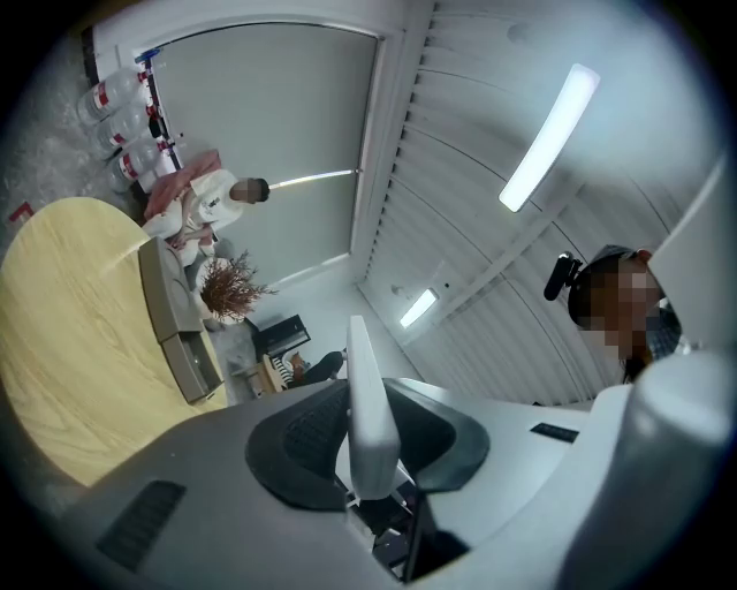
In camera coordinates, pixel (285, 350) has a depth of 288 cm.
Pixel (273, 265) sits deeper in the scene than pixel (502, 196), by 176 cm.
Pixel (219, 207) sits 103 cm from the camera.
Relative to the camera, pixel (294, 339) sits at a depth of 304 cm.
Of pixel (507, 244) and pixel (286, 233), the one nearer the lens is pixel (507, 244).
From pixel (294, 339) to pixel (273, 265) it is 138 cm.
